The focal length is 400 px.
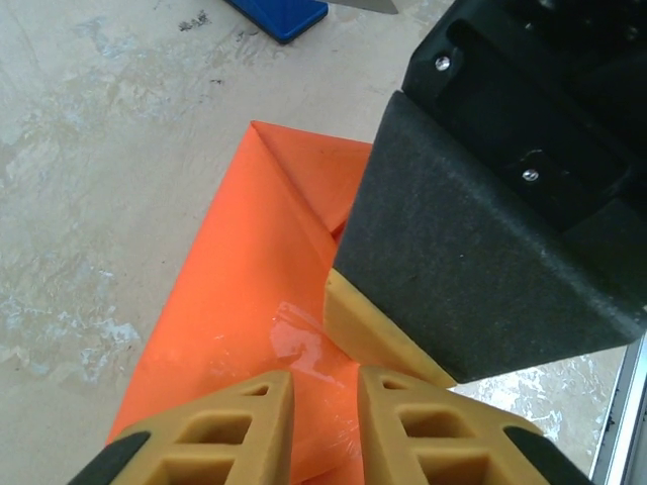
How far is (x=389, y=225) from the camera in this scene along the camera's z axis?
2.95 inches

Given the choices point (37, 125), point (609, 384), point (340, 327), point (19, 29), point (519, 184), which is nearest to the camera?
point (519, 184)

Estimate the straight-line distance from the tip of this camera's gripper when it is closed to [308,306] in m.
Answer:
0.032

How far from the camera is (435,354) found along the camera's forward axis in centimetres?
8.3

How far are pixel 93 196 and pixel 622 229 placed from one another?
320mm

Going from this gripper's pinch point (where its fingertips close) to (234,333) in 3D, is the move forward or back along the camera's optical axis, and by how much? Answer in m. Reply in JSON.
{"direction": "forward", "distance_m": 0.025}

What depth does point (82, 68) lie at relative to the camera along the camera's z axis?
33.6 cm

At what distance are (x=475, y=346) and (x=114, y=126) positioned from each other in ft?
1.082

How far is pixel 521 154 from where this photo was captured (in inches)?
2.55

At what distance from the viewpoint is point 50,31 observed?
0.349 metres

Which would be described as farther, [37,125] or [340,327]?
[37,125]

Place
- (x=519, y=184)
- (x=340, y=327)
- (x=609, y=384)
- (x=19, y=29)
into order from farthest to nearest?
(x=19, y=29)
(x=609, y=384)
(x=340, y=327)
(x=519, y=184)

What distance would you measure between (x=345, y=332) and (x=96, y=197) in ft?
0.874

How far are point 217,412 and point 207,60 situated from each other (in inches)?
13.53

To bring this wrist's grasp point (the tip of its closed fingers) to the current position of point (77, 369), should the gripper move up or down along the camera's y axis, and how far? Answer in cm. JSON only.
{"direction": "down", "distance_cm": 4.9}

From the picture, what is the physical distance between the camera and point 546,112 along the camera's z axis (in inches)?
2.40

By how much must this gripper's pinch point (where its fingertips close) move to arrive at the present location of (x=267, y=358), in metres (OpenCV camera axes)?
(-0.016, 0.001, 0.023)

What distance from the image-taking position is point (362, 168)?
0.440 ft

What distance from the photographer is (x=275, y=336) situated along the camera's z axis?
0.119 m

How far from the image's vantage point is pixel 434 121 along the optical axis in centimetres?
6.8

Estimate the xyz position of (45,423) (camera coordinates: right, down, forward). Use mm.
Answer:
(-168, 113, 239)

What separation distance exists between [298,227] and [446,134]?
0.068m

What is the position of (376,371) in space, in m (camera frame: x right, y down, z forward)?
(0.013, 0.029, 0.087)

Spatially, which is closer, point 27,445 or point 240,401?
point 240,401

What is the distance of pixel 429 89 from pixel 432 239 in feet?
0.086

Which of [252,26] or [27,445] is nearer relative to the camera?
[27,445]

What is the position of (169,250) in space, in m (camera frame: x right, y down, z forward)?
(-0.108, 0.007, 0.282)
